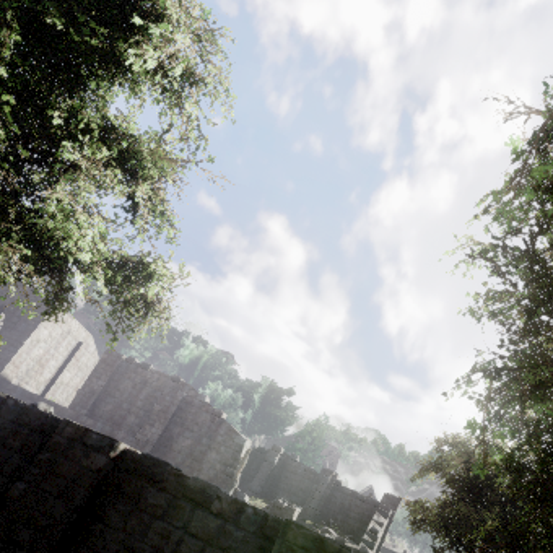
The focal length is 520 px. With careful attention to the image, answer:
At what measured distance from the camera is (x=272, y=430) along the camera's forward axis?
73448mm

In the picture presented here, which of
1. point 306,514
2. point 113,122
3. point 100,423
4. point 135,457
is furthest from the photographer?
point 306,514

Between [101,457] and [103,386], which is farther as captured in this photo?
[103,386]

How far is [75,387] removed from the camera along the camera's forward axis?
42589 mm

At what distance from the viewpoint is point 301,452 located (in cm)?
5476

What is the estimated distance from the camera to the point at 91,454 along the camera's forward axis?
33.8 feet

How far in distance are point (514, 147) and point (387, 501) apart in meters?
37.0

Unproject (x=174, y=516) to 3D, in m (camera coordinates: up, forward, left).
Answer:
(-4.56, 9.67, 1.88)

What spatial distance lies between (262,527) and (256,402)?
64266 mm

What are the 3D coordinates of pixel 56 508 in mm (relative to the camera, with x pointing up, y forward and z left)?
(-4349, 9832, 4019)

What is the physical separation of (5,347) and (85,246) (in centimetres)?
3068

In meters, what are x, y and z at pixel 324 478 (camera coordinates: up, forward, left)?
(-15.07, 36.74, -3.57)

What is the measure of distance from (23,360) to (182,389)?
1091 cm

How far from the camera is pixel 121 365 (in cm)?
3473

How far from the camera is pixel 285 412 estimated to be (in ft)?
245

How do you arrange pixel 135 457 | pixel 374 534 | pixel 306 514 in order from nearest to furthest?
pixel 135 457
pixel 374 534
pixel 306 514

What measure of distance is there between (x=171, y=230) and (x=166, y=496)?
17.4ft

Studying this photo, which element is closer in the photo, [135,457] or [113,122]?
[113,122]

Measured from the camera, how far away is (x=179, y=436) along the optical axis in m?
31.4

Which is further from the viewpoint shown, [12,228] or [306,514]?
[306,514]

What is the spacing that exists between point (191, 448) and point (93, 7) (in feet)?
89.7

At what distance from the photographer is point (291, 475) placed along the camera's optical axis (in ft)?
124

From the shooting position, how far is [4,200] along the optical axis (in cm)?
909
